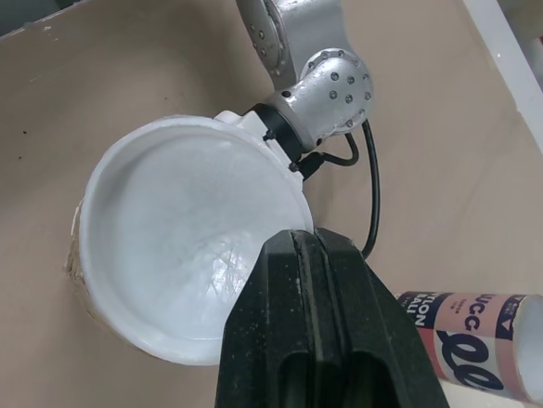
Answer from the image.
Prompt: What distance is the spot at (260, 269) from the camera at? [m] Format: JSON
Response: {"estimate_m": 0.07}

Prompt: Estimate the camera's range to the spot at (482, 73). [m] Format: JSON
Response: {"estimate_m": 0.51}

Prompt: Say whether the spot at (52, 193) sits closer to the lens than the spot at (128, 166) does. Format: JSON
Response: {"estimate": false}

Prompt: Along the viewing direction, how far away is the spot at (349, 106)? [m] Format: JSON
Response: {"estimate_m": 0.24}

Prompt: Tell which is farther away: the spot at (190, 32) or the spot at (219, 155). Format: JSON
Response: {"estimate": "spot at (190, 32)"}

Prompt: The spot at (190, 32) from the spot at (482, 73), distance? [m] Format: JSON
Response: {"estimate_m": 0.43}

